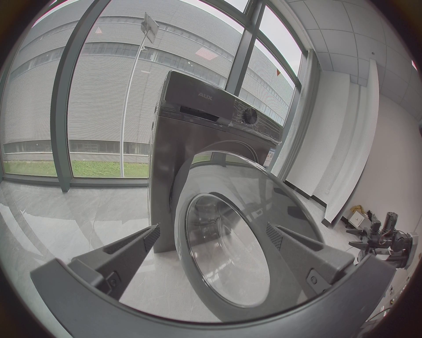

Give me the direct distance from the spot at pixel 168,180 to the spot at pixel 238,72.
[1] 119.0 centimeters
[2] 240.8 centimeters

[1] 119.0 centimeters

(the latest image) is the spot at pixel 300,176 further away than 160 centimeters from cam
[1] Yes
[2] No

[1] Yes

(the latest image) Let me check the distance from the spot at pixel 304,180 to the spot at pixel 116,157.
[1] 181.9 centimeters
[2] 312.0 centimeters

[2] 312.0 centimeters

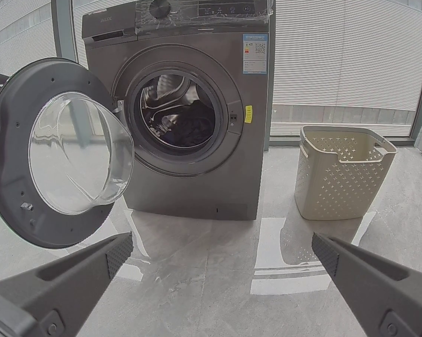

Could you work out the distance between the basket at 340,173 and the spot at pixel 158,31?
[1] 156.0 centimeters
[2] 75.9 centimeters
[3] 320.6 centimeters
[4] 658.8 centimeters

[2] 75.9 centimeters

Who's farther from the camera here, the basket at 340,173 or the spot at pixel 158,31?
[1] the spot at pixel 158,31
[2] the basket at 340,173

[2] the basket at 340,173

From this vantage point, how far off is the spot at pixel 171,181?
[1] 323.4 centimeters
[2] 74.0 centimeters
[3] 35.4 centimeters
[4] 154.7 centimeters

[2] 74.0 centimeters

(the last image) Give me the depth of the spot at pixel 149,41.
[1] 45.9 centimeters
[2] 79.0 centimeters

[1] 45.9 centimeters

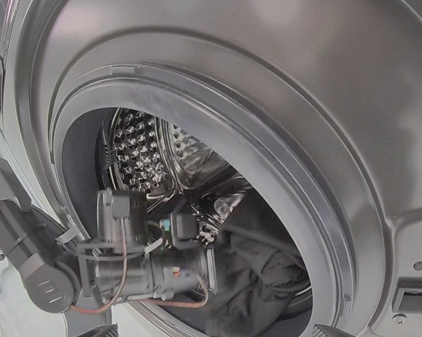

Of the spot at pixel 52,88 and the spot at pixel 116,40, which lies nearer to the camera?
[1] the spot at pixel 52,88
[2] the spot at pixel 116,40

[2] the spot at pixel 116,40

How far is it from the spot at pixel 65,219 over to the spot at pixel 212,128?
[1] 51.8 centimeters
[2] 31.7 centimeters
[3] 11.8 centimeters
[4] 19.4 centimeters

[2] 31.7 centimeters

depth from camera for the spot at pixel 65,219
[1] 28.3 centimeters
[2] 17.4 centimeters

[1] 28.3 centimeters

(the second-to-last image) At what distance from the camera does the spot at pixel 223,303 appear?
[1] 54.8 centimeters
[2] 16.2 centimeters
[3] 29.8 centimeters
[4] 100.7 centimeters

[1] 54.8 centimeters

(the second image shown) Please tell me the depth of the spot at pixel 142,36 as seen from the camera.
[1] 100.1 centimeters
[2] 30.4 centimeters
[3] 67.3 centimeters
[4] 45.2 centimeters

[4] 45.2 centimeters

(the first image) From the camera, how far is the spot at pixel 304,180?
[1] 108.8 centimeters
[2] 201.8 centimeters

[2] 201.8 centimeters

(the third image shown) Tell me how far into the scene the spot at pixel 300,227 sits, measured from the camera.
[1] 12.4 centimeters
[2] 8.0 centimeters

[2] 8.0 centimeters

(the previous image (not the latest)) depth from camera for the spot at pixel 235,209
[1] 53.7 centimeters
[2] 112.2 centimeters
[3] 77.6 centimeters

[3] 77.6 centimeters

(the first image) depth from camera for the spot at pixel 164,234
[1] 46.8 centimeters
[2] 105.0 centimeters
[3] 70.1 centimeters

[1] 46.8 centimeters

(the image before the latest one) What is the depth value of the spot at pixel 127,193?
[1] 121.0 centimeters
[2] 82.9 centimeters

[2] 82.9 centimeters

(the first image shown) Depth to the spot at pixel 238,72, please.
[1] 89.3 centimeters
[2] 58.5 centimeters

[1] 89.3 centimeters

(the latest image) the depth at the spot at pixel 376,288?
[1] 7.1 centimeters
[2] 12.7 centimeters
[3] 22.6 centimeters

[1] 7.1 centimeters

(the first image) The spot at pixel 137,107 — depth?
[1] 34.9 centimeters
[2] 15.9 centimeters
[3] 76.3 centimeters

[3] 76.3 centimeters

